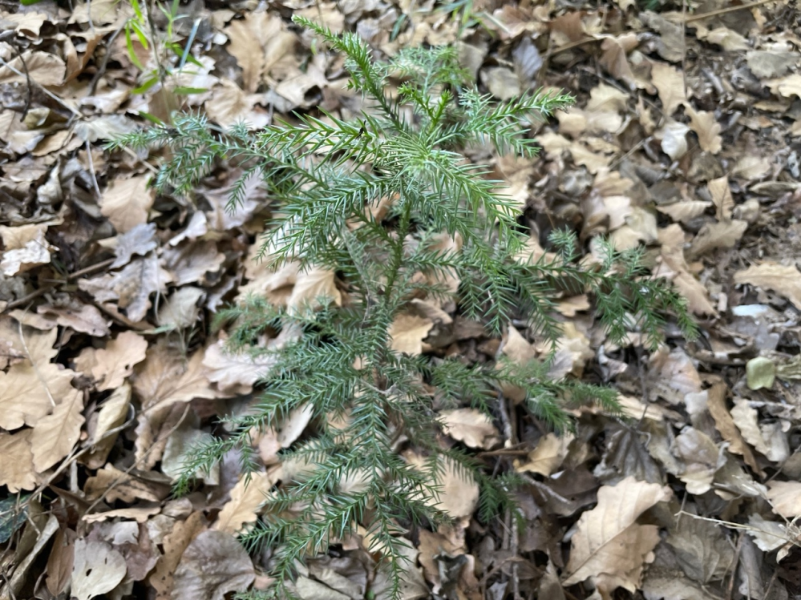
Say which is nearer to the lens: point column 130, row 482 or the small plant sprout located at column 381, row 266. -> the small plant sprout located at column 381, row 266
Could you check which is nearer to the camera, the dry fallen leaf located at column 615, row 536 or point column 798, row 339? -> the dry fallen leaf located at column 615, row 536
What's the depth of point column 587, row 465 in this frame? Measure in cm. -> about 55.4 centimetres
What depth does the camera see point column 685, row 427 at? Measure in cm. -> about 56.6 centimetres
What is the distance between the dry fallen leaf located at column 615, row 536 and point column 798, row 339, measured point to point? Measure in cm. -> about 27.6 centimetres
